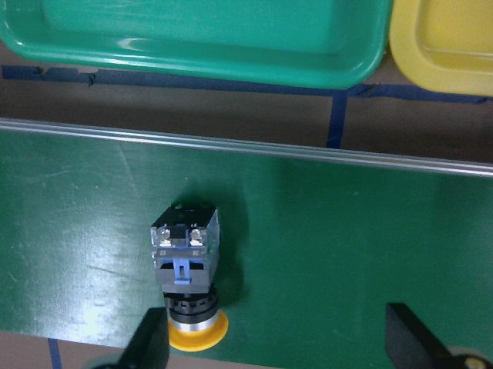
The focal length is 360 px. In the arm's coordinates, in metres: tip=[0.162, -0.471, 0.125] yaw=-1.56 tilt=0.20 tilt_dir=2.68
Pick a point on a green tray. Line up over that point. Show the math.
Green tray: at (322, 44)
Spot straight below the gripper: (277, 254)
Offset right in the picture ≈ 0.028 m
Offset up in the picture ≈ 0.126 m
Picture right, in the arm's axes = (cos(yaw), sin(yaw)) = (cos(-1.56), sin(-1.56)) = (0.011, -1.000)
Picture up, in the arm's axes = (-sin(yaw), cos(yaw)) = (1.000, 0.011)
Move = offset right × picture right + offset up × picture up = 0.028 × (0.011, -1.000) + 0.126 × (1.000, 0.011) = (0.126, -0.027) m
New position = tip + move = (0.162, -0.471) + (0.126, -0.027) = (0.288, -0.498) m
Length of the move = √(0.126² + (-0.027)²) = 0.129 m
Lined up before the move (within 0.02 m)? 0.129 ≥ 0.02, so no
